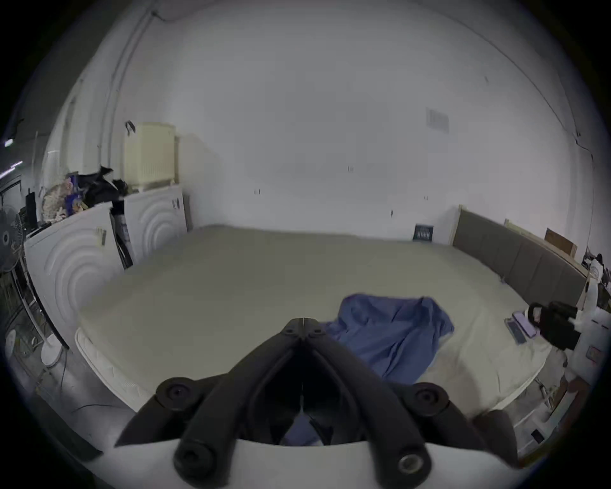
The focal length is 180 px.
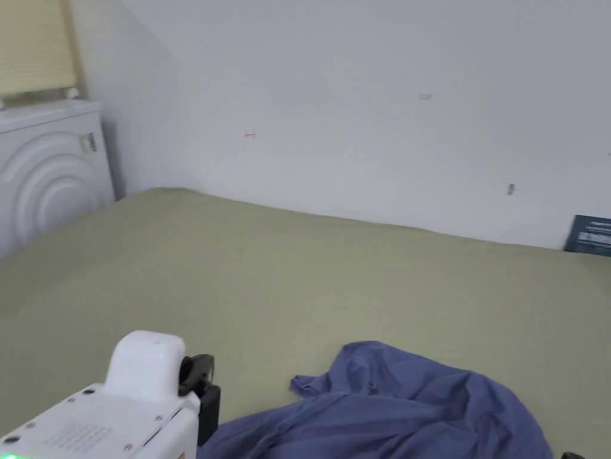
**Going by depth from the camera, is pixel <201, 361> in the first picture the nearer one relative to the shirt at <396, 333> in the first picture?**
yes

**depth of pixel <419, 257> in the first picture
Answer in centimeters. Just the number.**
92.6

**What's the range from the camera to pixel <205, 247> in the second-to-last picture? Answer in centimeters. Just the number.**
89.6

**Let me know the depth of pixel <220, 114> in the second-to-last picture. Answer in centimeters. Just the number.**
101.5

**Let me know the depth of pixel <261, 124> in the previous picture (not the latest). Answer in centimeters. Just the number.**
104.3

